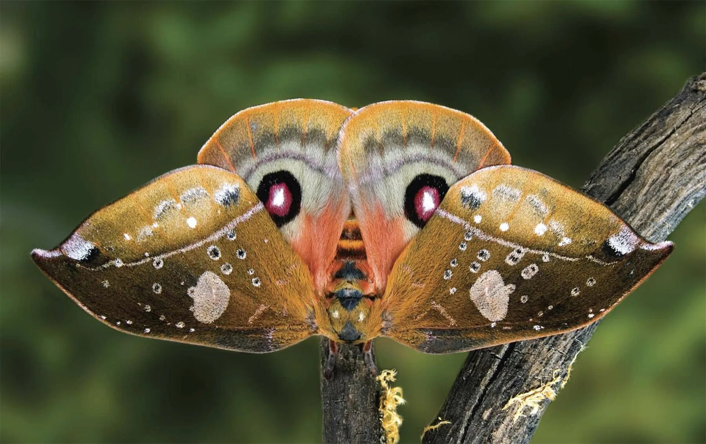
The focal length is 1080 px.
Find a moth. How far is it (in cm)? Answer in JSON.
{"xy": [353, 237], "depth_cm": 19.5}
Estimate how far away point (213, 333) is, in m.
0.190
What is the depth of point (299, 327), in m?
0.192
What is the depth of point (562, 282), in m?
0.183
